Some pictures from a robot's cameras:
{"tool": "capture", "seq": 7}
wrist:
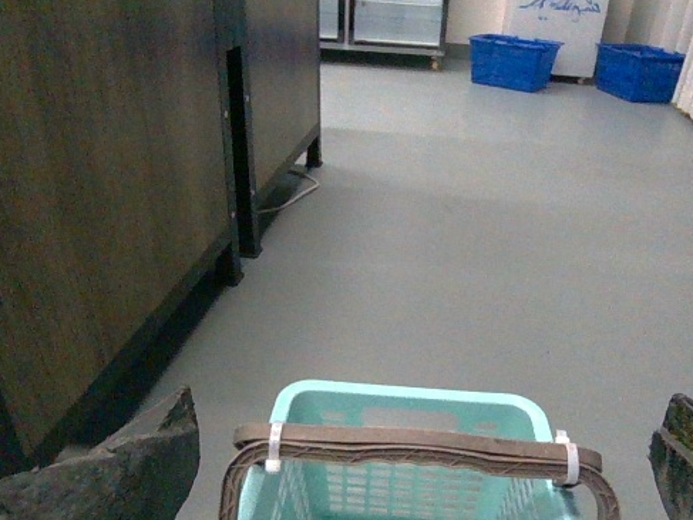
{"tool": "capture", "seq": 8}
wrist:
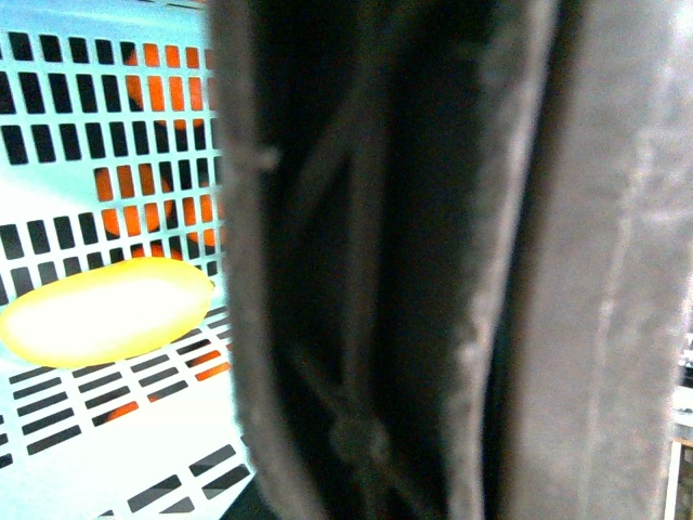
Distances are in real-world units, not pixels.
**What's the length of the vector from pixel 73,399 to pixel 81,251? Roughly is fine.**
Approximately 4 inches.

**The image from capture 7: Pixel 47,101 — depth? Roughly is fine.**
Close to 24 inches.

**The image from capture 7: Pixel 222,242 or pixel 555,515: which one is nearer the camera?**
Pixel 555,515 is the nearer one.

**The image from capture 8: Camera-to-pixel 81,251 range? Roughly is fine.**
The depth is 11 inches.

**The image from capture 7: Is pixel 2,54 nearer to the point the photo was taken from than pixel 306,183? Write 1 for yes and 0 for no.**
1

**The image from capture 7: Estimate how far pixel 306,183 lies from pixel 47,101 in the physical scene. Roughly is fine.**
The distance is about 45 inches.

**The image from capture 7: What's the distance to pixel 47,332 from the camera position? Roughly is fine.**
The depth is 24 inches.

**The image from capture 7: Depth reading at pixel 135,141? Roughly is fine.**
About 31 inches.

